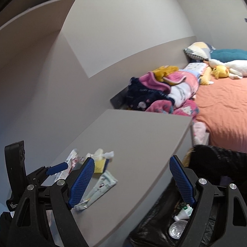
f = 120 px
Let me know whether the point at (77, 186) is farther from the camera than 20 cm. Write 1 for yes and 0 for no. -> 0
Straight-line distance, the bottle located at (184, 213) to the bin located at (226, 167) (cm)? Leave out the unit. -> 22.9
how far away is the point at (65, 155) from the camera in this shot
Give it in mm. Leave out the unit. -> 508
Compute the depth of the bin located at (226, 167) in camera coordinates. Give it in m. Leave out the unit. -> 0.244
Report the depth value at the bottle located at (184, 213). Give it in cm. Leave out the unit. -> 29.3
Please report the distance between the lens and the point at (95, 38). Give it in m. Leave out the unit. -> 0.558
